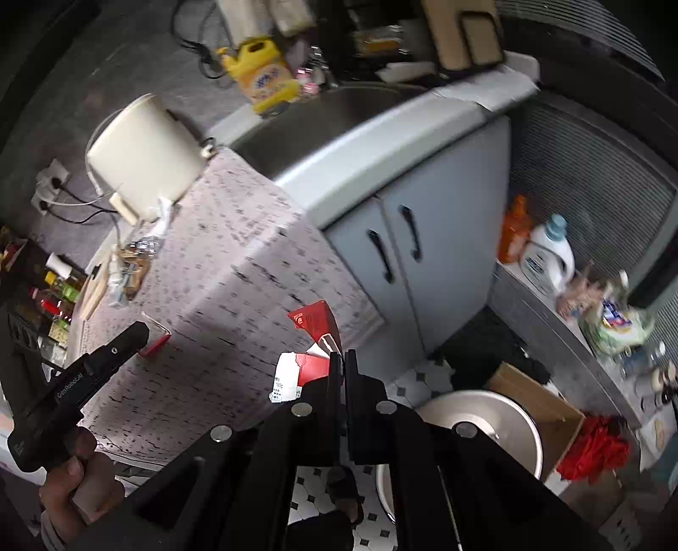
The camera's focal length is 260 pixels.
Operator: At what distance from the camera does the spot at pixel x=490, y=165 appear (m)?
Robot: About 0.382 metres.
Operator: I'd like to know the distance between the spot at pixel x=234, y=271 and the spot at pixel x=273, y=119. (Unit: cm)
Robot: About 48.2 centimetres.
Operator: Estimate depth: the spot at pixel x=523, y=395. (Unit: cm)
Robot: About 53.6 centimetres.
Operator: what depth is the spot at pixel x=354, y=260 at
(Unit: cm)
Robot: About 37.1 centimetres.
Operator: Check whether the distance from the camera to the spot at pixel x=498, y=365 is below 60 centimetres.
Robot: No.
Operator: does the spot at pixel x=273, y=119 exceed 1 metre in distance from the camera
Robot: No.
